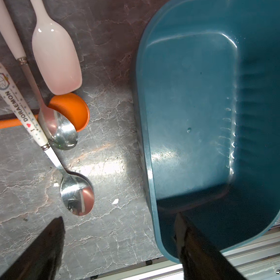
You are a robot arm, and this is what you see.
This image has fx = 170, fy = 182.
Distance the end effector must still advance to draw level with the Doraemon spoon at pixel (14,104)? The Doraemon spoon at pixel (14,104): 8.1 centimetres.
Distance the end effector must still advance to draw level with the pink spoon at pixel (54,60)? The pink spoon at pixel (54,60): 10.5 centimetres.
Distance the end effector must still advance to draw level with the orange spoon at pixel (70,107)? The orange spoon at pixel (70,107): 9.9 centimetres.
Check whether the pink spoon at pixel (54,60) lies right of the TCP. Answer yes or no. No
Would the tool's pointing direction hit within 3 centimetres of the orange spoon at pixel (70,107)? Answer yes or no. No
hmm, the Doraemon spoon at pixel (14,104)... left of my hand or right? Left, that's it.
